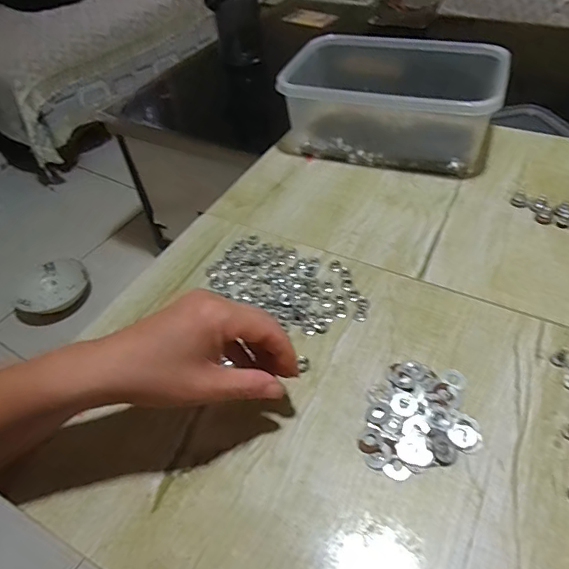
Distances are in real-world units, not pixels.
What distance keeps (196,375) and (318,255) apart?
0.207m

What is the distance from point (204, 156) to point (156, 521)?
913 mm

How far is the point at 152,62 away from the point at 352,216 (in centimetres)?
127.4

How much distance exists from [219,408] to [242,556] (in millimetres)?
100

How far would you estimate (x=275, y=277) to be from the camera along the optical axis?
0.432m

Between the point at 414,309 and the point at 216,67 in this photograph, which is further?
the point at 216,67

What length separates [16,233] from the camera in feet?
4.573

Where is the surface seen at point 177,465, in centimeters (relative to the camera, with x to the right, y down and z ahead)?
(-7.3, 12.4, 32.7)

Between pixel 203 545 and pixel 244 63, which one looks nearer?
pixel 203 545

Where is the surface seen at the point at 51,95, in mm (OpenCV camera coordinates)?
(-613, -498, 1242)

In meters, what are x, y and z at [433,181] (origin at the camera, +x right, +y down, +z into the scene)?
(0.166, -0.115, 0.513)

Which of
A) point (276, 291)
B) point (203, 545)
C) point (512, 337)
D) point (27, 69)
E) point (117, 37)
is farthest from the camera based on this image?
point (117, 37)

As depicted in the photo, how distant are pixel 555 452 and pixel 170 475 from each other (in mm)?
257

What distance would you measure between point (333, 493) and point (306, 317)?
0.141m

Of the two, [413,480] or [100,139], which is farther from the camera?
[100,139]

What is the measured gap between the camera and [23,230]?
1.397 meters

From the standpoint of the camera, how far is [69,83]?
4.140 feet

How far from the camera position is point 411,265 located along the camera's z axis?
0.432m

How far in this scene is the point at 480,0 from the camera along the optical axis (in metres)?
1.359

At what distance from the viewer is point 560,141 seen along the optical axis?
541 millimetres

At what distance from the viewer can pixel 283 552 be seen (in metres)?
0.285

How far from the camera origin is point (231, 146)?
3.671ft

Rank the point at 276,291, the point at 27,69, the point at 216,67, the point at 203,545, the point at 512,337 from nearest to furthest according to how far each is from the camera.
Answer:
the point at 203,545
the point at 512,337
the point at 276,291
the point at 216,67
the point at 27,69
